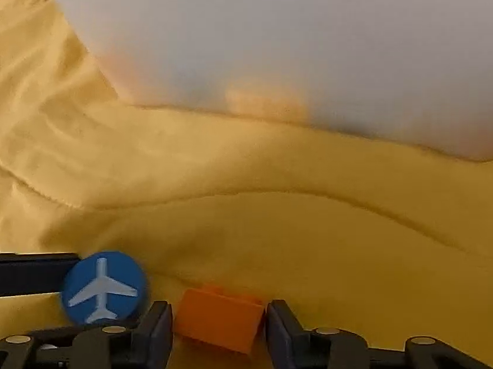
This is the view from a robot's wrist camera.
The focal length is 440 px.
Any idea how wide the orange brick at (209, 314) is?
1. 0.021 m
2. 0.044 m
1

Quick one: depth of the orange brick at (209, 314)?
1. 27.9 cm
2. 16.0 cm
2

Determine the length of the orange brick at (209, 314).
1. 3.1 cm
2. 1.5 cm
1

